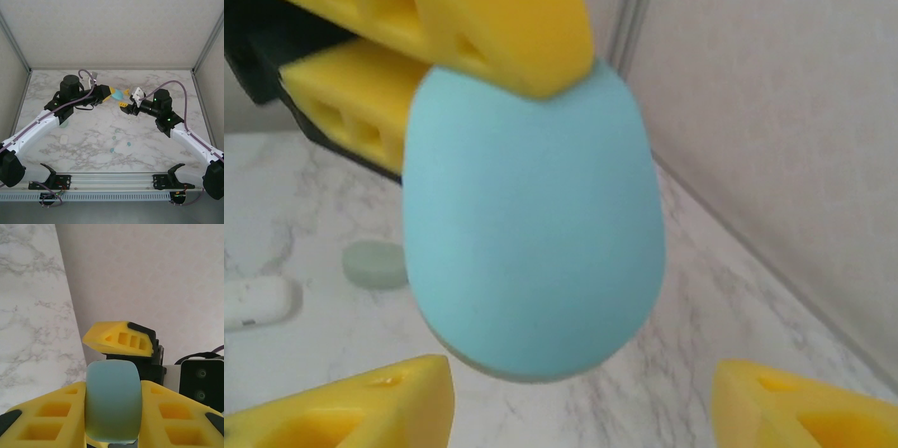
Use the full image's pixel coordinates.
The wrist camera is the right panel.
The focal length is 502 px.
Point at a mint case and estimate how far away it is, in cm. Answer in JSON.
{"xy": [375, 262], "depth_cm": 45.3}
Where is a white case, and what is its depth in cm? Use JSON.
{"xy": [249, 300], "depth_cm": 39.8}
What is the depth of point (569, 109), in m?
0.08
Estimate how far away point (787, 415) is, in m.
0.07
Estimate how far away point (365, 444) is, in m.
0.06
